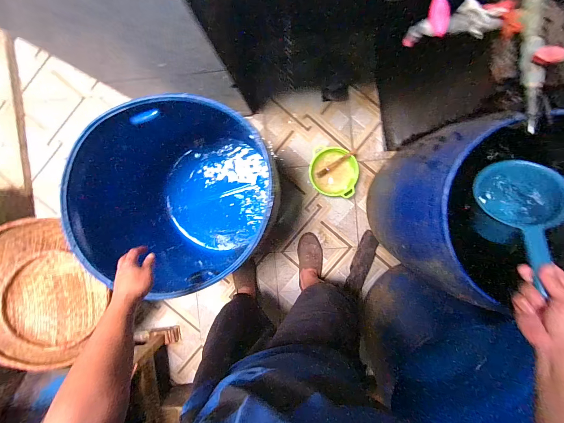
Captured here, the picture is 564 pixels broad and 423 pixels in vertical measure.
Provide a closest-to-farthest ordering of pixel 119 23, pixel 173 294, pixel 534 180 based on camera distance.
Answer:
pixel 534 180 < pixel 119 23 < pixel 173 294

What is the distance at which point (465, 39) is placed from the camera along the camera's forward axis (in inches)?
26.25

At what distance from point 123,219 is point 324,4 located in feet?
3.736

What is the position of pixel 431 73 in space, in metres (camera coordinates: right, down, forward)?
(0.453, -0.418, 0.825)

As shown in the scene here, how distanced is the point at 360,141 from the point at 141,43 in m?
0.928

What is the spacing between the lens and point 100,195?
2.726 feet

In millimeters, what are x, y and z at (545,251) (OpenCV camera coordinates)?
(419, 63, 434)

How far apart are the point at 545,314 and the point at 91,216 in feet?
3.389

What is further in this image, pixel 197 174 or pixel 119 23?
pixel 197 174

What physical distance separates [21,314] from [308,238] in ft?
3.862

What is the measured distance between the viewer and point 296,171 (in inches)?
50.11

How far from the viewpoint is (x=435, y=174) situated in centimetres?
57.5

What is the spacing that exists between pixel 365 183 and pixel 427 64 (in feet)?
1.748

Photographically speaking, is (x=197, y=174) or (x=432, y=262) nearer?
(x=432, y=262)

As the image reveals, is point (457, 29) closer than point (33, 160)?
Yes

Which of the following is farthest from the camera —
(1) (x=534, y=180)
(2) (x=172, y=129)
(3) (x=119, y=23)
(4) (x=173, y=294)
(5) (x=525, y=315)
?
(2) (x=172, y=129)

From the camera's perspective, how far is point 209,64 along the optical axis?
719 mm

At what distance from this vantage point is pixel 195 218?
1.323m

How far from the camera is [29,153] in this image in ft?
4.280

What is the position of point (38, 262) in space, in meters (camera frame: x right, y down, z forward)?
(-0.940, 0.199, 1.052)

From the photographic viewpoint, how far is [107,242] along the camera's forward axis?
0.860 metres

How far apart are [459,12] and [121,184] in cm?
100.3

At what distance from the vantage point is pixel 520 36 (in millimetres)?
511
